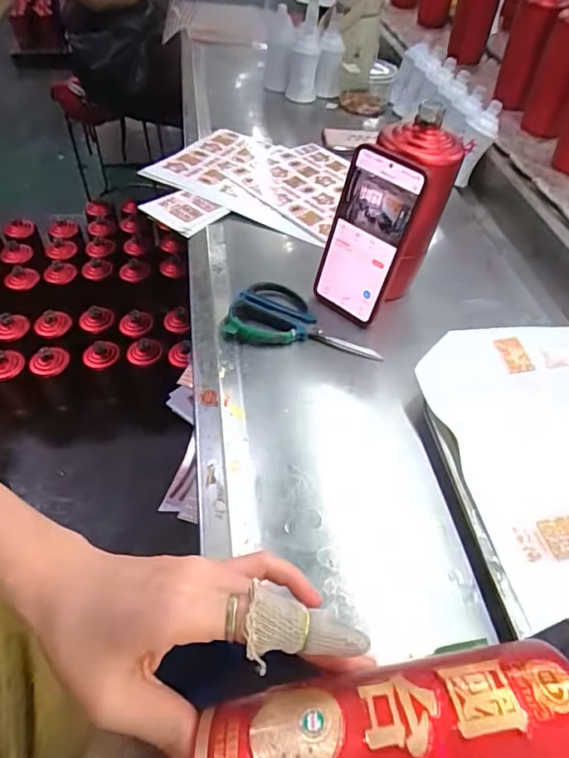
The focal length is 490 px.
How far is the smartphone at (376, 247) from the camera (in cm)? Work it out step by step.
Edges: (398, 156), (336, 311)
Real size parallel to the image plane ≈ 16.9 cm
Size in the image = sqrt((398 - 336)^2 + (311 - 156)^2) = 167 px
Depth = focal length * real size / size in the image = 490 * 16.9 / 167 = 49.6 cm
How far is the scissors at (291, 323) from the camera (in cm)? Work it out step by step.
Edges: (223, 335), (380, 355)
Real size parallel to the image plane ≈ 17.2 cm
Size in the image = sqrt((380 - 223)^2 + (355 - 335)^2) = 158 px
Depth = focal length * real size / size in the image = 490 * 17.2 / 158 = 53.3 cm
